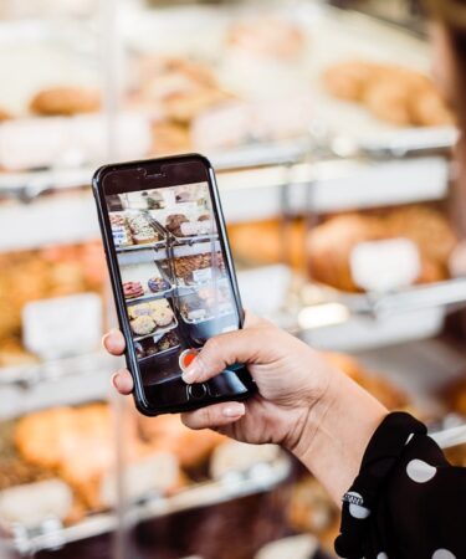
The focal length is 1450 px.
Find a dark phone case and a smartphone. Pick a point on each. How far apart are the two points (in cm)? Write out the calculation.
Dark phone case: pixel (224, 380), depth ≈ 79.2 cm
Smartphone: pixel (169, 276), depth ≈ 78.4 cm
Offset in the image plane ≈ 6.4 cm
Depth offset = 79.2 - 78.4 = 0.8 cm
Straight-line distance = √(offset in the image plane² + depth offset²) = √(6.4² + 0.8²) = 6.4 cm
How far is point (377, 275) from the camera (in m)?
1.172
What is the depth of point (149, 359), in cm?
77.8
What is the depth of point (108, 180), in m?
0.782
